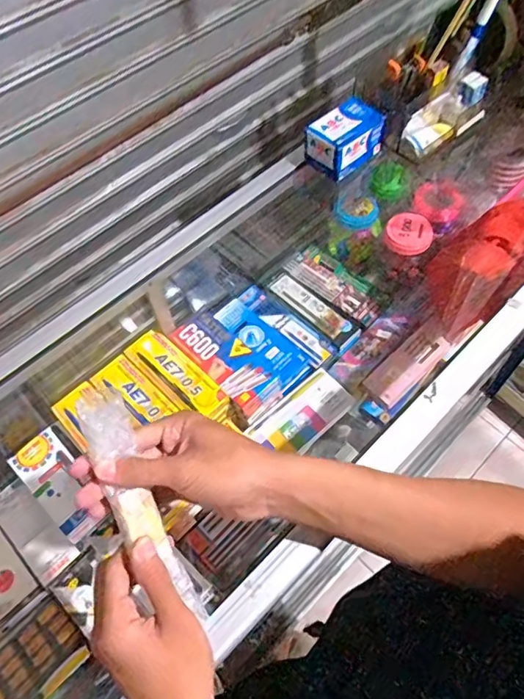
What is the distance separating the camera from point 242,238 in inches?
34.15

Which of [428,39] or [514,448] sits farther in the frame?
[514,448]

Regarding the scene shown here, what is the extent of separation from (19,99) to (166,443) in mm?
609

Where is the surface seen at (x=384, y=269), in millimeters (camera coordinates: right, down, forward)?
(195, -128, 792)

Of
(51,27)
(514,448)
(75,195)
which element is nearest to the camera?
(51,27)

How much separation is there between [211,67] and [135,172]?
23.4 centimetres

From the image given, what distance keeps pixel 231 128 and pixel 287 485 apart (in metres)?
0.880

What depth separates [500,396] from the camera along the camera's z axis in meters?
1.430

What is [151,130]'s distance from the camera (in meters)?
0.901

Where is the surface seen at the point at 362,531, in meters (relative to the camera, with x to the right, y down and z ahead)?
(0.077, 0.138, 0.379)

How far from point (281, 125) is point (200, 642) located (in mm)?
1032

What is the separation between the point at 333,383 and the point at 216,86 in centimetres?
62.8

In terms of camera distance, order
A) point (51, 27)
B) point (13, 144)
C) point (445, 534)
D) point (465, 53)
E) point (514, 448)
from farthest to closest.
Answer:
point (514, 448) → point (13, 144) → point (51, 27) → point (465, 53) → point (445, 534)

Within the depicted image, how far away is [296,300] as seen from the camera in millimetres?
783

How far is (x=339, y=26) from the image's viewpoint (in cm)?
102.1

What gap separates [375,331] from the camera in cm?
76.3

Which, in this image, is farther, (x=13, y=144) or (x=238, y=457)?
(x=13, y=144)

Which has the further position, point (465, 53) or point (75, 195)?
point (75, 195)

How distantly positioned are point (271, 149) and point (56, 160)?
1.647 ft

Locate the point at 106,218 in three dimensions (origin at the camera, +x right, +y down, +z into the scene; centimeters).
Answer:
(-30.3, -25.6, 97.0)

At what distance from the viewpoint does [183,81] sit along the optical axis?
87.7cm

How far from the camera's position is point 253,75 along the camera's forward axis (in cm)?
98.8

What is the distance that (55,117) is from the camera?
0.765 metres
